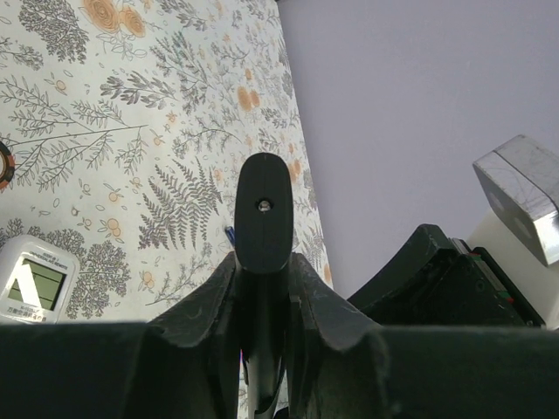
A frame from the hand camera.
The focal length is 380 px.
Between the surface at <511, 65> and the surface at <244, 143>, the distance is 501 millimetres.
By my estimate, the surface at <244, 143> is 563 millimetres from the camera.
In this image, the depth of the surface at <349, 200> is roughly 815 millimetres.
In this image, the depth of the surface at <482, 24> is roughly 678 millimetres.
The estimated distance from the surface at <482, 24> to the surface at <39, 120> is 728 millimetres.
The distance from the camera to the surface at <349, 333> is 72 millimetres.
A string stretched from the surface at <349, 200> to the surface at <349, 44> would measure 323 millimetres.
